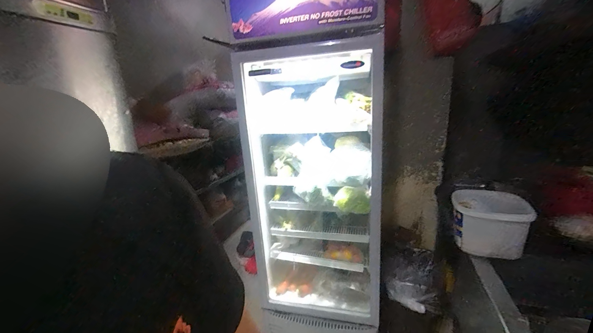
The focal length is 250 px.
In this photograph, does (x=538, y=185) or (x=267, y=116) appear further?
(x=267, y=116)

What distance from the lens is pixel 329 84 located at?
1045 mm

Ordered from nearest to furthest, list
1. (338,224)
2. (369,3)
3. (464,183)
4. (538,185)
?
(369,3) → (538,185) → (464,183) → (338,224)

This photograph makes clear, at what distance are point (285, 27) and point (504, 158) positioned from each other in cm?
85.9

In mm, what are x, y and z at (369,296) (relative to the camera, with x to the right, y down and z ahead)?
(334, 592, 1142)

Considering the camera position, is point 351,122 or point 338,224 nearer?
point 351,122

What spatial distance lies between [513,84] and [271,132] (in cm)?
84.0

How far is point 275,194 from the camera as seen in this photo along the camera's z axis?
3.873 ft

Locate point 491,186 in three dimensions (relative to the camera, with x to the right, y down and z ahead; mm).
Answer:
(719, 72, 925)

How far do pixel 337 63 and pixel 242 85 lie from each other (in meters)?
0.38

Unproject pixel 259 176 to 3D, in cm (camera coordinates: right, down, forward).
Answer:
(-17.3, 4.5, 117.7)

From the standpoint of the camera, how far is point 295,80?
1134 millimetres

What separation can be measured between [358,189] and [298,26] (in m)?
0.64

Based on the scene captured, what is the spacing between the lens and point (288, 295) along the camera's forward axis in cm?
124.3

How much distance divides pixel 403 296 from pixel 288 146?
871mm

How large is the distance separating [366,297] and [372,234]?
29.5 centimetres

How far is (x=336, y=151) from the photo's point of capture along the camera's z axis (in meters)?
1.06

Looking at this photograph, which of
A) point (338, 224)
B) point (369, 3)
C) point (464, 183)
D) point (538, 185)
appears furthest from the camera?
point (338, 224)

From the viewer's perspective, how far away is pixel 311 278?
4.064 feet

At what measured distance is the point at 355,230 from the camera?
1143mm

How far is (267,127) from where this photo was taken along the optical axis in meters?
1.15

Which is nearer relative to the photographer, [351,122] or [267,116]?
[351,122]

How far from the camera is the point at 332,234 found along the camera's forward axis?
1.13m
